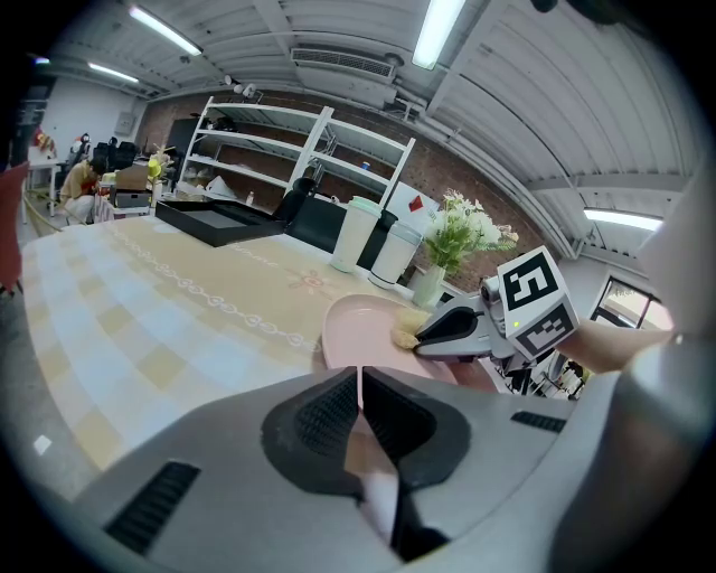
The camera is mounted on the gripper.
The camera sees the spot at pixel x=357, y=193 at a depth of 2.131 m.
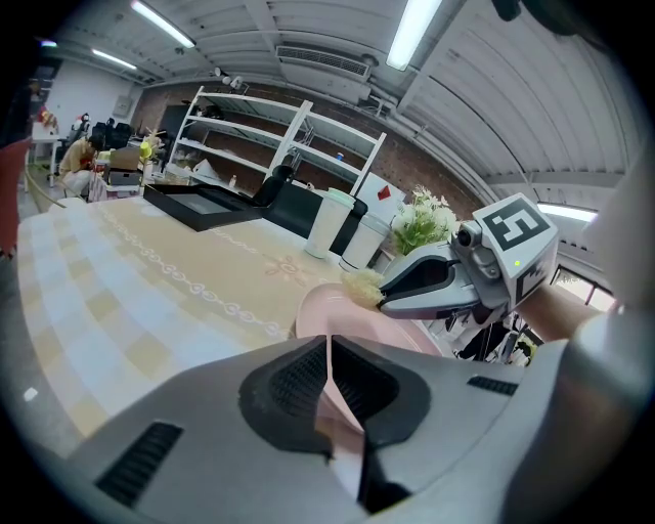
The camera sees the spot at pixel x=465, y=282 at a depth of 0.125 m.
